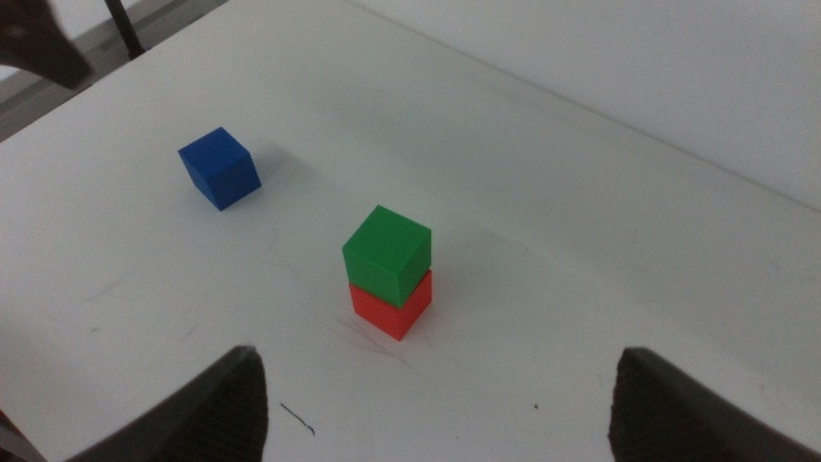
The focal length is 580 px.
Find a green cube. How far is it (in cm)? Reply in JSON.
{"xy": [386, 250], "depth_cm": 43.2}
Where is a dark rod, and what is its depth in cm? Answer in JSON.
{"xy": [132, 32], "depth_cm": 76.4}
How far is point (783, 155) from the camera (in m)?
0.568
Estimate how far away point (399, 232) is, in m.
0.442
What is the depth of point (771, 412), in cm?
46.2
